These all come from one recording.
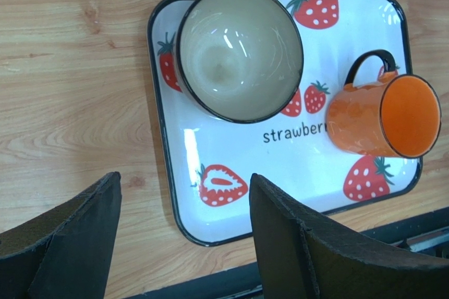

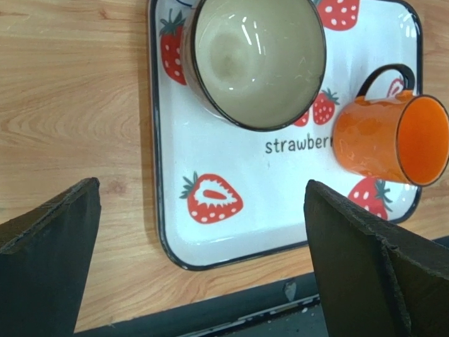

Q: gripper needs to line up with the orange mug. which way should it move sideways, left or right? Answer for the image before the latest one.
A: right
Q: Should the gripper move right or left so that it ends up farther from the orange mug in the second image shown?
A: left
